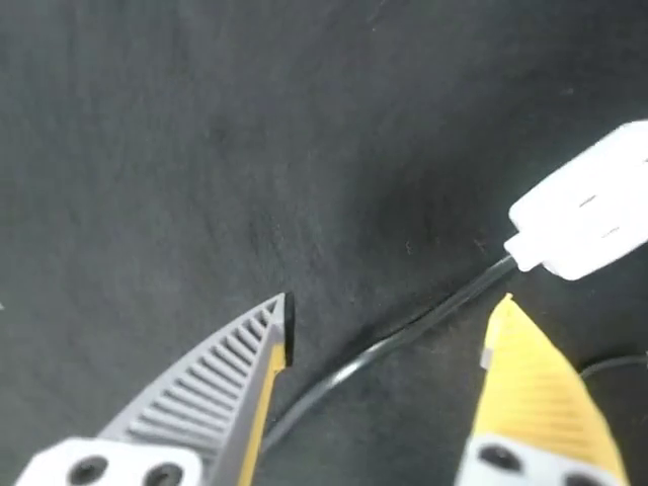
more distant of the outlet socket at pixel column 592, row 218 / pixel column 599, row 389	Pixel column 599, row 389
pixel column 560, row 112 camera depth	15 centimetres
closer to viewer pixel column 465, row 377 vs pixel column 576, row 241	Pixel column 576, row 241
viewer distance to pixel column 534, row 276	16 centimetres
